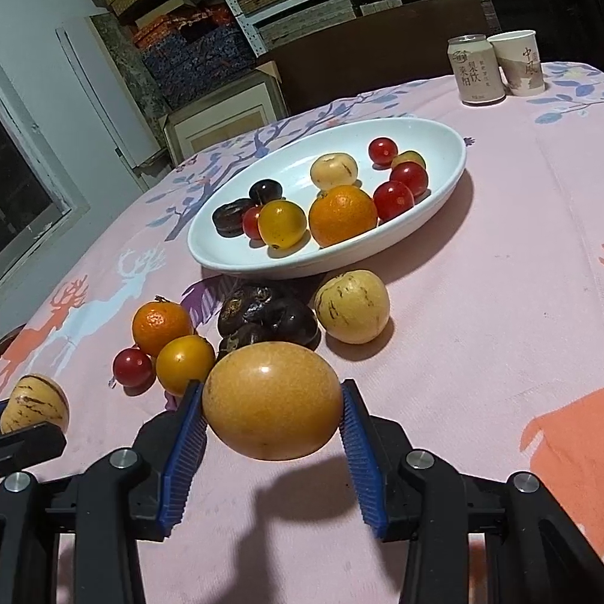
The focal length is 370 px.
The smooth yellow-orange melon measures 4.3 cm across.
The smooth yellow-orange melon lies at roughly 10.1 cm from the camera.
